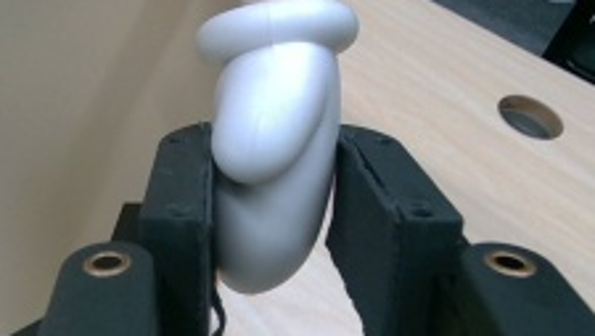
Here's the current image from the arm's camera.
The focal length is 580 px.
Where along the depth axis is pixel x=157, y=48, counting from the camera? A rough figure will do. Reply in plain English.
Answer:
Estimated at 13cm.
Where along the depth axis is pixel x=202, y=324, counting from the camera? A rough figure will do. Reply in plain English.
Answer:
Estimated at 8cm.
Where along the depth axis is pixel x=85, y=14, counting from the camera? A rough figure will do. Reply in plain English.
Answer:
Estimated at 10cm.
Where along the depth axis is pixel x=231, y=43, counting from the camera? A rough figure will do. Reply in plain English.
Answer:
Estimated at 9cm.
Where along the depth axis is pixel x=493, y=11, counting from the camera? A rough figure will do. Reply in plain English.
Answer:
Estimated at 184cm.
Where along the depth axis is pixel x=202, y=154, counting from the camera? A rough figure will do. Reply in plain English.
Answer:
Estimated at 9cm.
What's the as-the-crow-flies distance from pixel x=157, y=48 to pixel x=231, y=43? A rough figure will do. Reply in plain English.
Answer:
I'd say 5cm.
What is the distance between the camera and pixel x=318, y=279? A rough figure will do. Reply in plain English.
Answer:
Looks like 33cm.
